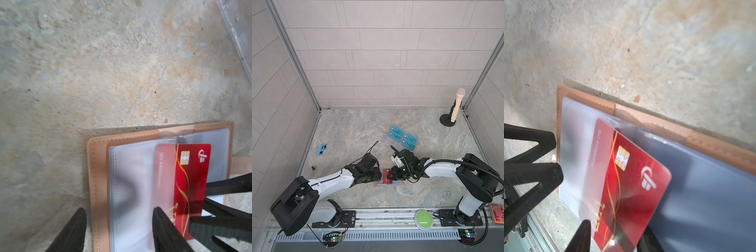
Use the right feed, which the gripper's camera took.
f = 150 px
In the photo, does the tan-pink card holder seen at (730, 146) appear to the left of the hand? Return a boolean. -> false
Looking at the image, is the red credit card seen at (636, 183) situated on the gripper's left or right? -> right
